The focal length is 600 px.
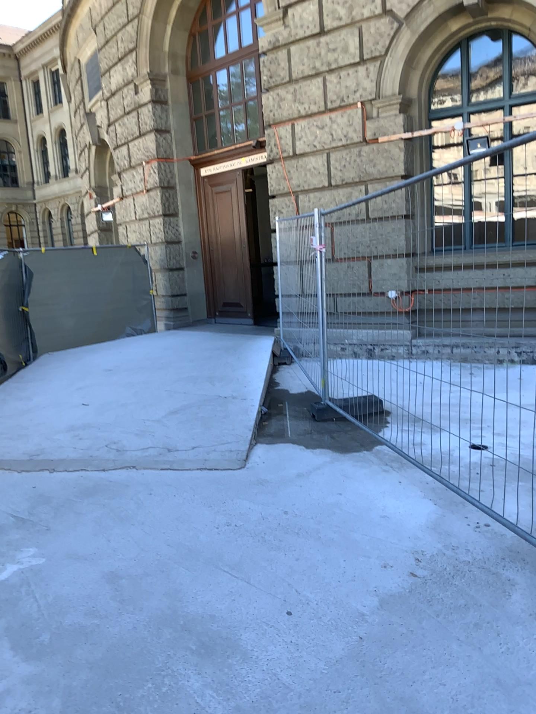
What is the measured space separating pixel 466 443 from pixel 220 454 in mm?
1862

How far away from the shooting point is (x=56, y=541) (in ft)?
10.8

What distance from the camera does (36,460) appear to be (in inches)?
187

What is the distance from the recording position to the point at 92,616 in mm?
2533

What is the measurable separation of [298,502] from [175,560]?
97cm

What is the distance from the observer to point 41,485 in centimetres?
422

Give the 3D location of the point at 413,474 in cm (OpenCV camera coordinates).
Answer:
(100, 83, 416)

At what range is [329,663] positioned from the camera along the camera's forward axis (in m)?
2.16

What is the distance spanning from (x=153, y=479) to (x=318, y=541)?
1540 millimetres

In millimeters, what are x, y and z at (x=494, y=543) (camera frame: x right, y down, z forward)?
(1139, 958, 3021)

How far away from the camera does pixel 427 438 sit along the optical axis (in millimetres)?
4781

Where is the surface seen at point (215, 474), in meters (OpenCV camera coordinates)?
(-0.39, 0.86, 4.31)

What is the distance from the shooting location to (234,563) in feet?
9.63

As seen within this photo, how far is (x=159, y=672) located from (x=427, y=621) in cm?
106

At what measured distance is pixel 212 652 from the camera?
7.40ft

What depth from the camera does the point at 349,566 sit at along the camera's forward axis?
2.85 m

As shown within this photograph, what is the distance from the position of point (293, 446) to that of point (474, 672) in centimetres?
284
